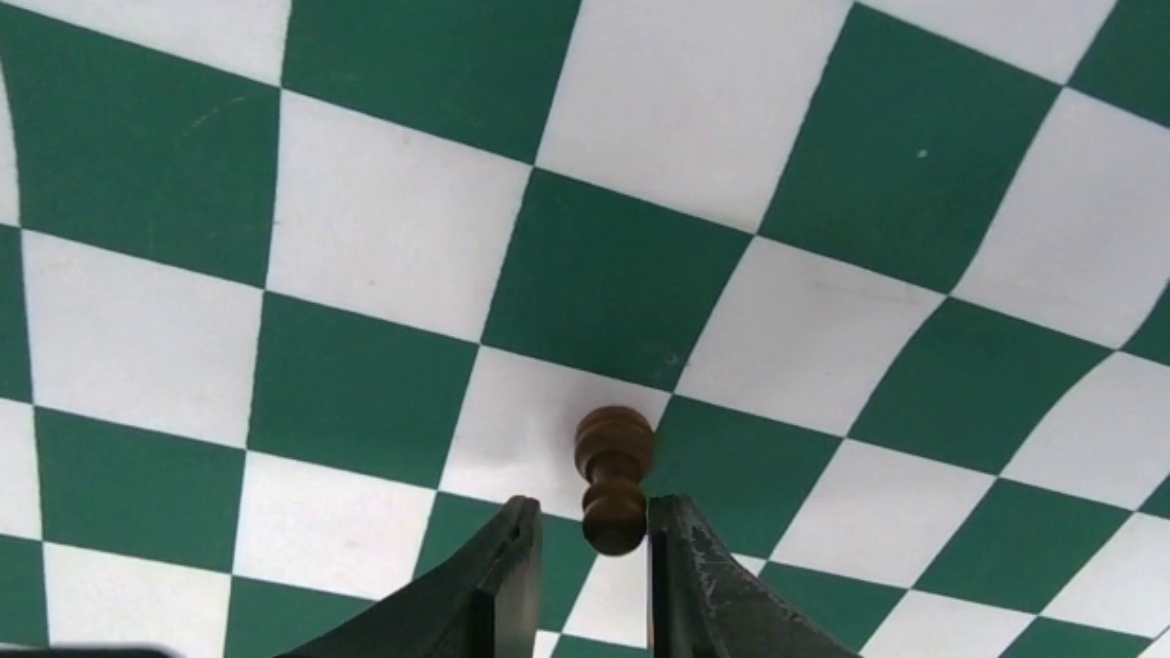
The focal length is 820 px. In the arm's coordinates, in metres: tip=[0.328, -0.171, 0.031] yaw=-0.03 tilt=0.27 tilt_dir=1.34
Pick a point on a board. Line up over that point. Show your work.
Board: at (668, 86)
Where the gripper would land: (606, 513)
Gap right in the image ≈ 0.011 m
Gap up in the image ≈ 0.072 m
Image right, in the arm's axes = (cos(yaw), sin(yaw)) = (cos(-0.03), sin(-0.03)) = (1.000, -0.030)
Image up, in the arm's axes = (-sin(yaw), cos(yaw)) = (0.030, 1.000)
Move = gap right * image right + gap up * image up = 0.011 * (1.000, -0.030) + 0.072 * (0.030, 1.000) = (0.013, 0.072) m
Target = tip + move = (0.328, -0.171) + (0.013, 0.072) = (0.341, -0.099) m
Length of the move = sqrt(0.013^2 + 0.072^2) = 0.073 m
Lined up before moving (within 0.02 m)? 0.073 >= 0.02, so no
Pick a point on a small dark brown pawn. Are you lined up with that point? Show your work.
Small dark brown pawn: at (613, 479)
Where the gripper would land: (606, 513)
Gap right in the image ≈ 0.002 m
Gap up in the image ≈ 0.005 m
Image right, in the arm's axes = (cos(yaw), sin(yaw)) = (cos(-0.03), sin(-0.03)) = (1.000, -0.030)
Image up, in the arm's axes = (-sin(yaw), cos(yaw)) = (0.030, 1.000)
Move = gap right * image right + gap up * image up = 0.002 * (1.000, -0.030) + 0.005 * (0.030, 1.000) = (0.002, 0.005) m
Target = tip + move = (0.328, -0.171) + (0.002, 0.005) = (0.330, -0.166) m
Length of the move = sqrt(0.002^2 + 0.005^2) = 0.005 m
Lined up (within 0.02 m)? 0.005 < 0.02, so yes
